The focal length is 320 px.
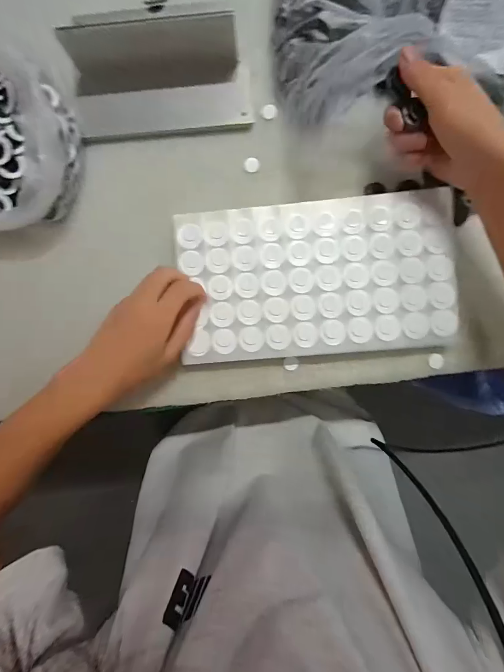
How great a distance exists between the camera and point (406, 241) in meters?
0.338

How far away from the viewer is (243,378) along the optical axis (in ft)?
1.206

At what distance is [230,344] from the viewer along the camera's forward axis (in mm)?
345

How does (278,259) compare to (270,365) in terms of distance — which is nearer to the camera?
(278,259)

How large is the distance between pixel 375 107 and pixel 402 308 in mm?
197

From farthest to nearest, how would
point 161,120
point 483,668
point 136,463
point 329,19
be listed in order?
point 136,463 > point 161,120 > point 329,19 > point 483,668

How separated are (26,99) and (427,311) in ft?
1.462

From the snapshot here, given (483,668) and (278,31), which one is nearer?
(483,668)

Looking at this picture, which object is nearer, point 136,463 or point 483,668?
point 483,668

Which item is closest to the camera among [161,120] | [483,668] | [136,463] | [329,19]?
[483,668]

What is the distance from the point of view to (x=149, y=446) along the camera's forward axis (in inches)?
19.28

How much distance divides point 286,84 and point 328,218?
0.152 meters

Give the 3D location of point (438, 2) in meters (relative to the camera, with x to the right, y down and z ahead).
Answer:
(0.189, -0.336, 0.322)

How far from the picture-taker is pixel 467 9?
311mm

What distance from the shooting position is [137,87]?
0.352 metres

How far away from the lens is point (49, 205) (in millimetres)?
339

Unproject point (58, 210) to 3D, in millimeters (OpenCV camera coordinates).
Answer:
(-218, -141, 360)

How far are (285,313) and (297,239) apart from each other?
79 mm

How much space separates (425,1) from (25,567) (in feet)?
2.115

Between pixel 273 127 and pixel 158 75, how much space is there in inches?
5.30

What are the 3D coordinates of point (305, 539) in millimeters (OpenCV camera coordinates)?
(50, 191, 299)

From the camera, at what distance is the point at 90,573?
15.29 inches

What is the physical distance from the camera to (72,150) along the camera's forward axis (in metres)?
0.352
